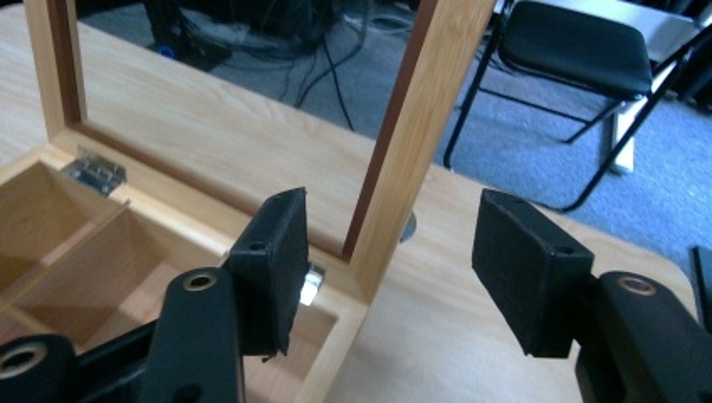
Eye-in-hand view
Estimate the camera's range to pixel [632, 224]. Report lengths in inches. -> 45.7
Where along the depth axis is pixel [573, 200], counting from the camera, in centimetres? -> 119.8
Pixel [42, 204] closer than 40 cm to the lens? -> Yes.
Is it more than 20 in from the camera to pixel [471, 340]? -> No.
